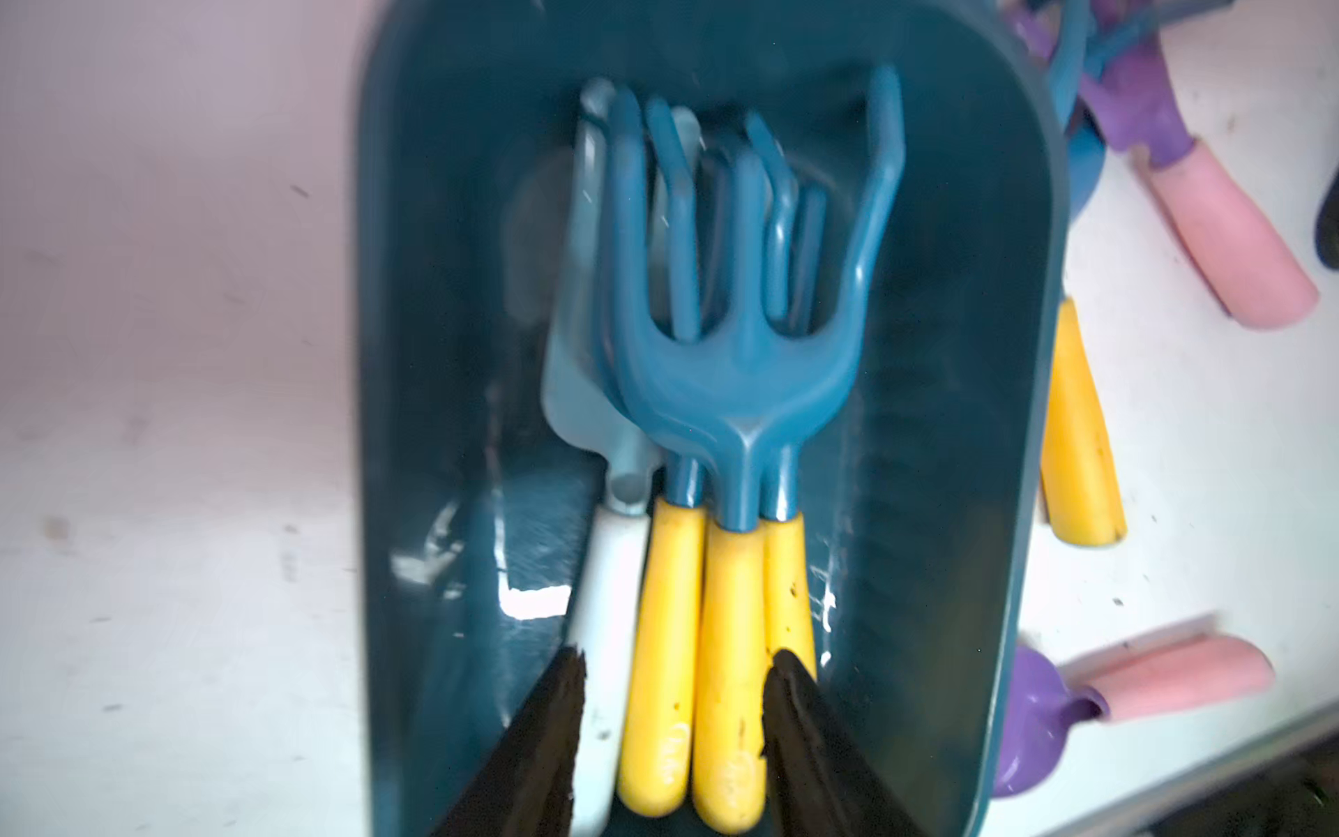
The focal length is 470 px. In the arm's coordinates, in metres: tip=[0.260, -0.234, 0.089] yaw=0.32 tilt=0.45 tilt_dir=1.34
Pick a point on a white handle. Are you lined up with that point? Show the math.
White handle: at (604, 580)
Where the gripper would land: (627, 561)
Offset right in the image ≈ -0.008 m
Offset up in the image ≈ -0.006 m
Image right, in the arm's axes = (cos(yaw), sin(yaw)) = (cos(0.32), sin(0.32)) = (0.949, 0.315)
Image up, in the arm's axes = (-sin(yaw), cos(yaw)) = (-0.315, 0.949)
Move = offset right × image right + offset up × image up = -0.008 × (0.949, 0.315) + (-0.006) × (-0.315, 0.949) = (-0.006, -0.008) m
Goal = tip + move = (0.260, -0.234) + (-0.006, -0.008) = (0.254, -0.242) m
Distance to move = √((-0.006)² + (-0.008)²) = 0.010 m
Lined up (within 0.02 m)? 0.010 < 0.02, so yes
